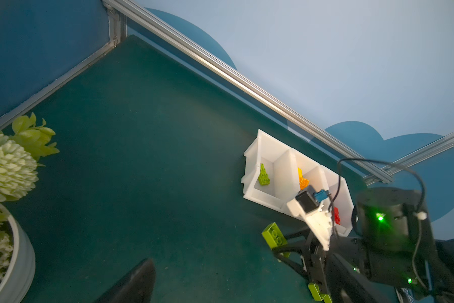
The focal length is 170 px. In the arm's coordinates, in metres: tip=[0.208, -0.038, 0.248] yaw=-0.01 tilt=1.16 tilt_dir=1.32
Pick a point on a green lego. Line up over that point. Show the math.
Green lego: pixel (273, 236)
Going straight down, the gripper lands at: (161, 287)
Offset right in the picture ≈ 0.175 m
Offset up in the picture ≈ 0.078 m
Picture right, in the arm's axes = (cos(yaw), sin(yaw)) = (cos(-0.01), sin(-0.01)) = (1.000, -0.010)
Picture up, in the arm's axes = (-sin(yaw), cos(yaw)) = (0.010, 1.000)
Move = offset right × picture right + offset up × picture up = 0.175 × (1.000, -0.010) + 0.078 × (0.010, 1.000) = (0.176, 0.076) m
Goal = tip + move = (0.208, -0.038) + (0.176, 0.076) = (0.384, 0.038) m
Length of the move = √(0.176² + 0.076²) = 0.192 m
Lined up before moving (within 0.02 m)? 0.192 ≥ 0.02, so no
